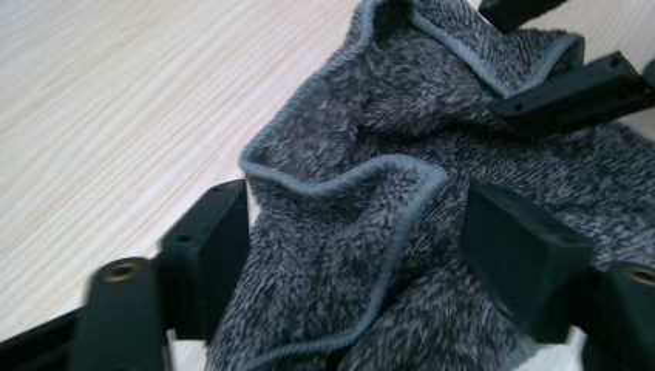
From the camera, how far is the spot at (130, 132)?
About 21 centimetres.
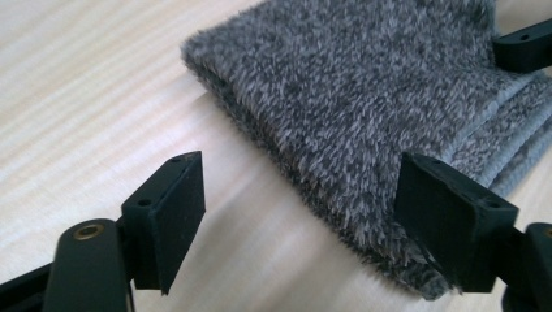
From the camera, how far is the spot at (279, 215)?
About 12 centimetres.
